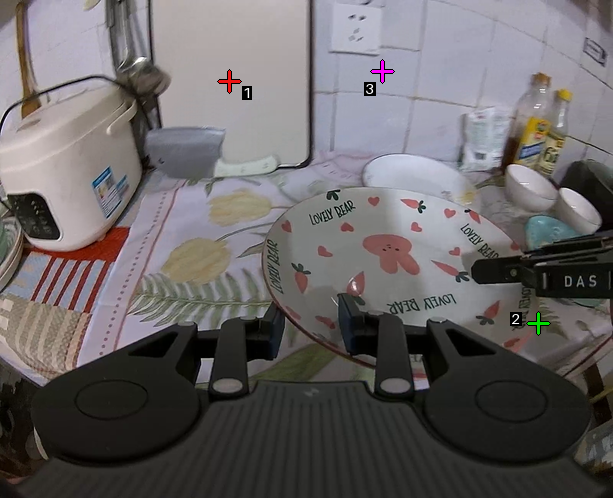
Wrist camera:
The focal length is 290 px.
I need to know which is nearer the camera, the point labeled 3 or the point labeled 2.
point labeled 2
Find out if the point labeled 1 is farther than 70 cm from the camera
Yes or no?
No.
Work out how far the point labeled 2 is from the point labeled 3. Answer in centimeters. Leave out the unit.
47.4
